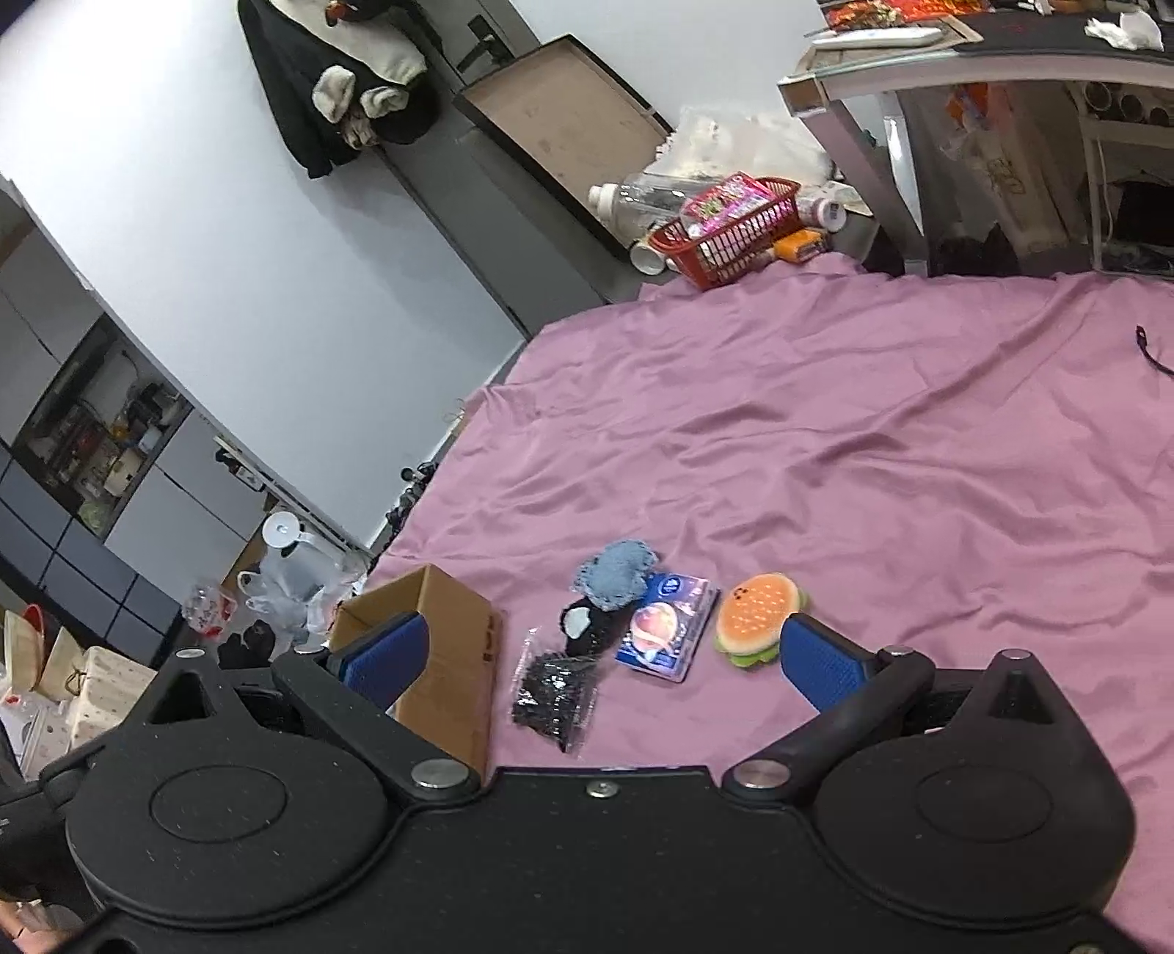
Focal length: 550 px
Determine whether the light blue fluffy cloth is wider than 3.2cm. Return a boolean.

true

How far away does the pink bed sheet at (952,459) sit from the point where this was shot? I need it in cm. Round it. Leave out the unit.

33

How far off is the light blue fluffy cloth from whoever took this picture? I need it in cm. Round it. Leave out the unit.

39

